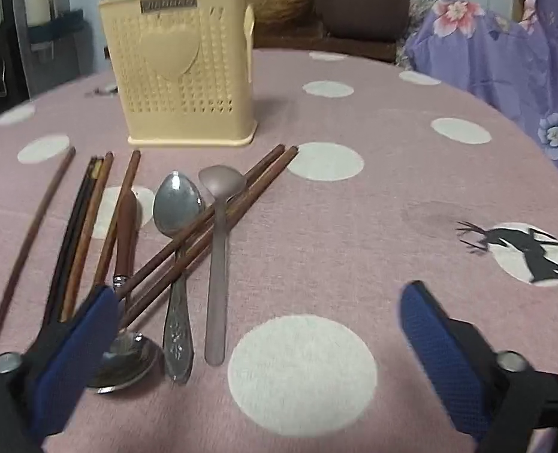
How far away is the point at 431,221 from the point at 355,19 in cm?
64.9

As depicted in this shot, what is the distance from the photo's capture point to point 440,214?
25.9 cm

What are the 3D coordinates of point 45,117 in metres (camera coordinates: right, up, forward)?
(-0.342, 0.152, 0.444)

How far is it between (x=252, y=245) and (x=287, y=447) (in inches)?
5.26

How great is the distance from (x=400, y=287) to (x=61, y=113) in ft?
1.63

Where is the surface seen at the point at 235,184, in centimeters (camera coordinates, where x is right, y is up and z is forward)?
(-3.3, 3.2, 27.8)

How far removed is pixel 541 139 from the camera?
0.71 m

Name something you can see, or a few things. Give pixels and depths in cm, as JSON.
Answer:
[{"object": "grey plastic spoon", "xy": [220, 251], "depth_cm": 22.8}, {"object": "round pink polka-dot table", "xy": [379, 216], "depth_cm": 26.1}, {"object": "cream perforated utensil holder", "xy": [182, 66], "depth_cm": 29.8}, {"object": "metal spoon", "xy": [176, 210], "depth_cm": 24.9}, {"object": "ladle-like spoon bowl", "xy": [127, 362], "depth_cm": 15.6}]

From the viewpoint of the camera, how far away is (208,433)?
14.3 centimetres

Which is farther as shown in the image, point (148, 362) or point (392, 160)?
point (392, 160)

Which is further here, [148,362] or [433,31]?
[433,31]

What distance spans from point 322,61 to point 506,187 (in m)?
0.42

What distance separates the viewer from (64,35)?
0.77m

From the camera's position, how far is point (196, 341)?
18.3 cm

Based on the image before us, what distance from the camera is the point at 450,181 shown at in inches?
11.56

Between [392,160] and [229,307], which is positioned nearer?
[229,307]

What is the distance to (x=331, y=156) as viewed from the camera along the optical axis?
0.33 meters

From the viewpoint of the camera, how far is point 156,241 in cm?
24.4
